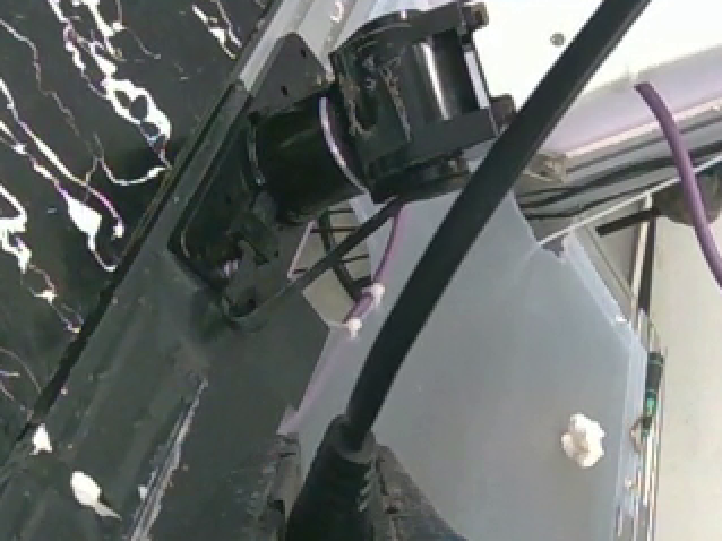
point 209,118 observed depth - 55 cm
camera-to-point 390,524 distance - 10 cm
point 578,408 depth estimate - 84 cm
point 716,116 camera distance - 77 cm
point 134,456 z-depth - 43 cm
point 14,100 camera range - 43 cm
point 390,524 / point 716,116 distance - 74 cm
